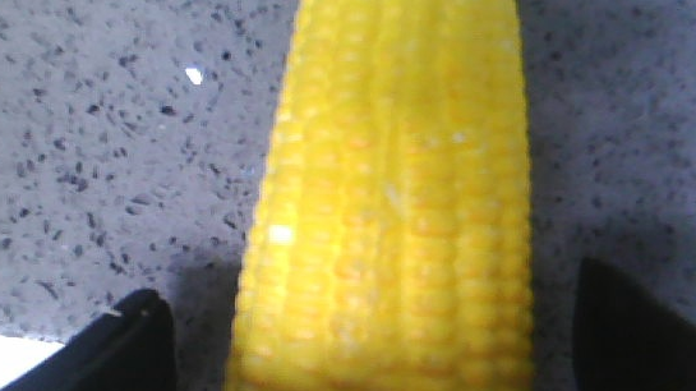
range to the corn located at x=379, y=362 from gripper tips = 2.7 cm
